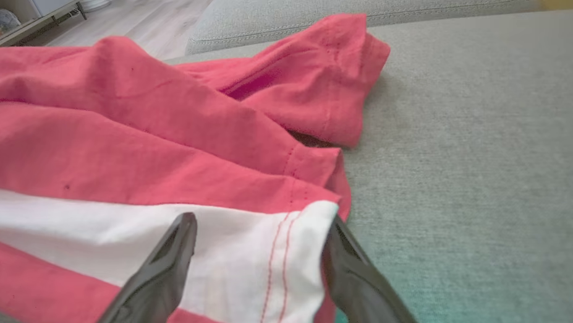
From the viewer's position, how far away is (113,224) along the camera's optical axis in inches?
4.26

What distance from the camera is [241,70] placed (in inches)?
6.32

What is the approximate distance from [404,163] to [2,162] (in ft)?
0.586

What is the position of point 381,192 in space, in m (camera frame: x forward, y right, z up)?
(0.135, 0.041, -0.013)

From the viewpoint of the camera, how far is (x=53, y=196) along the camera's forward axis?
11.7cm

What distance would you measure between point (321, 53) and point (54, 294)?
6.04 inches

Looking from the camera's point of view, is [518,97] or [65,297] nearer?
[65,297]

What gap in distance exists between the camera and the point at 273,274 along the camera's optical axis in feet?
0.308

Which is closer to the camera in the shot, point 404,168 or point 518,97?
point 404,168

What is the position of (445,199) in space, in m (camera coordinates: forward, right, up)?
(0.129, 0.064, -0.016)

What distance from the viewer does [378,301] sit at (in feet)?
0.230

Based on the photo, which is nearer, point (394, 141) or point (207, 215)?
point (207, 215)

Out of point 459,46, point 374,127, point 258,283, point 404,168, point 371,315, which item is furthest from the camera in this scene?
point 459,46

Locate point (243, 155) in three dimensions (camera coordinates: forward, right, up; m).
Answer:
(0.132, -0.019, 0.002)

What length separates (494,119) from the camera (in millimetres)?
165

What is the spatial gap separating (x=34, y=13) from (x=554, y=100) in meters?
2.923

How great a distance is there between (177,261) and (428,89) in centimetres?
17.5

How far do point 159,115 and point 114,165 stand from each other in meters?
0.030

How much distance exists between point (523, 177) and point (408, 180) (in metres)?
0.046

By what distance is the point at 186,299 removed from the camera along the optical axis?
3.78 inches

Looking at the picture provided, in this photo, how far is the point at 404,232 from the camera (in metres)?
0.120

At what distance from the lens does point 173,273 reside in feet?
0.252

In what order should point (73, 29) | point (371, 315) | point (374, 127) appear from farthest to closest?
point (73, 29)
point (374, 127)
point (371, 315)
